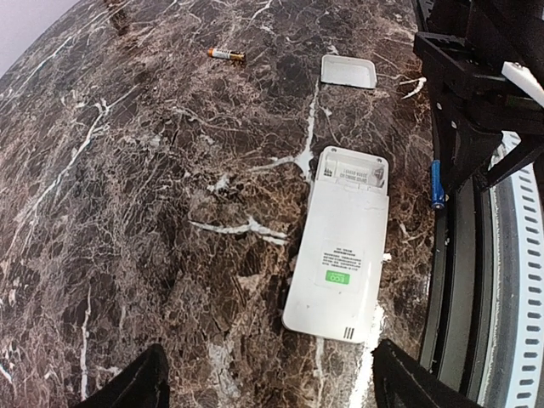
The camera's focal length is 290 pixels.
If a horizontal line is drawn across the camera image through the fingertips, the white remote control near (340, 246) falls above it.
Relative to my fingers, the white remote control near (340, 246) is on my right.
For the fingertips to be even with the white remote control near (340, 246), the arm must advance 90 mm.
